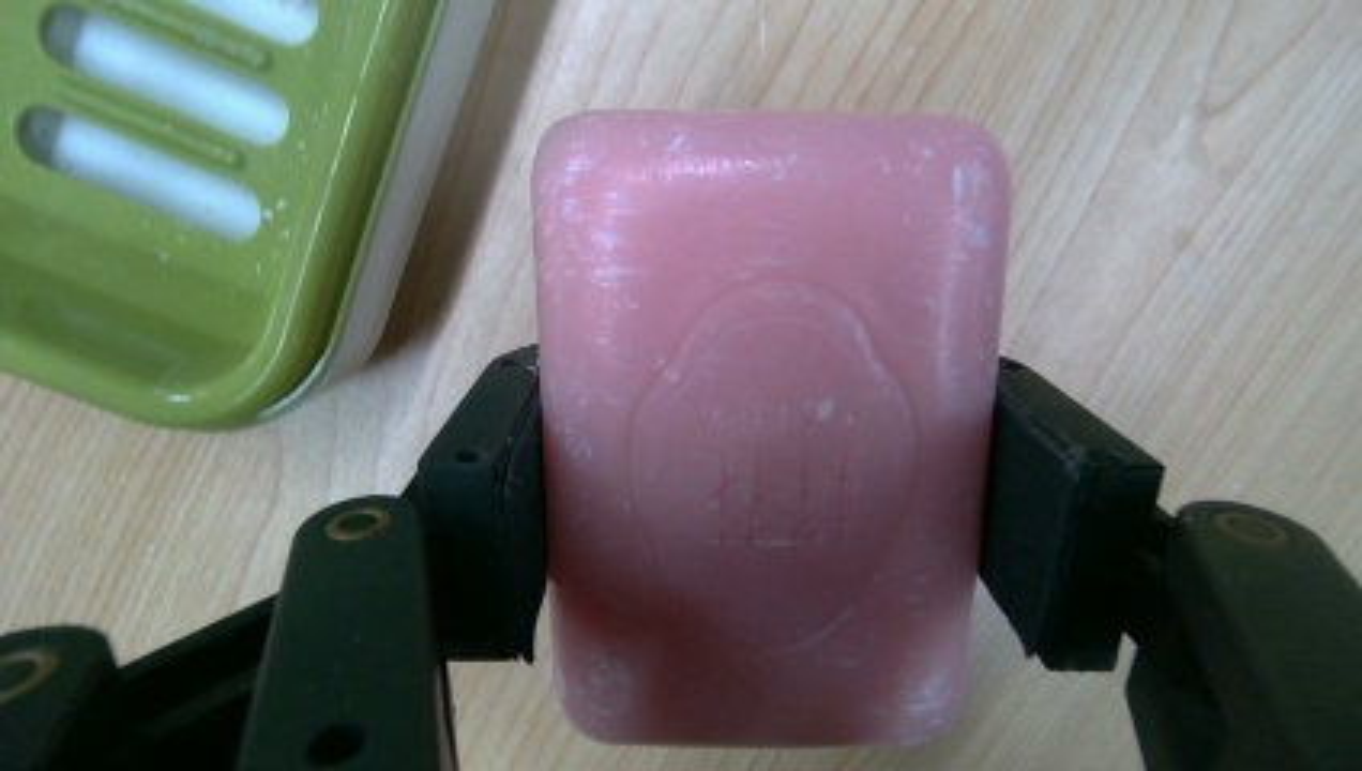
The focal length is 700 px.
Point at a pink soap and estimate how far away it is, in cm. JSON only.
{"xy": [772, 435], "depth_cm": 6.7}
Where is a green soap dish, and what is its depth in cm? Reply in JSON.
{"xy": [194, 207], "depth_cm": 11.8}
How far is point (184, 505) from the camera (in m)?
0.143
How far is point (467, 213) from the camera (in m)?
0.130
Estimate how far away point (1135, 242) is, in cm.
13.2
